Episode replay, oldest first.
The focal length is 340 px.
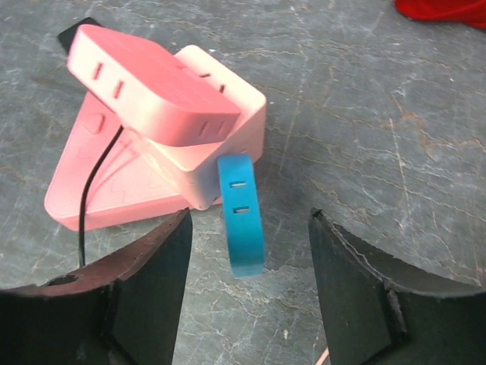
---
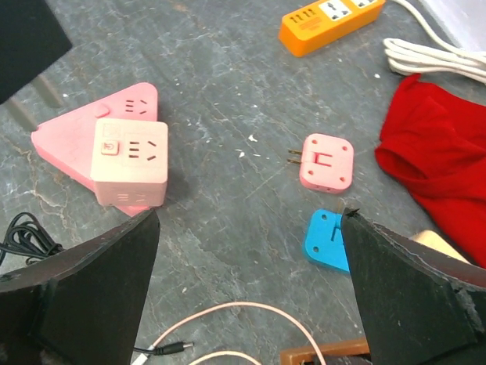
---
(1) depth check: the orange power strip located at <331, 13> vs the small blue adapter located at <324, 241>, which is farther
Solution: The orange power strip is further.
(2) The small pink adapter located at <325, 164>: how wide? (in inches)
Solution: I'd estimate 2.3 inches.
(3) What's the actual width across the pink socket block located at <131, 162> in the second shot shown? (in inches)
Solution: Around 2.3 inches, I'd say.
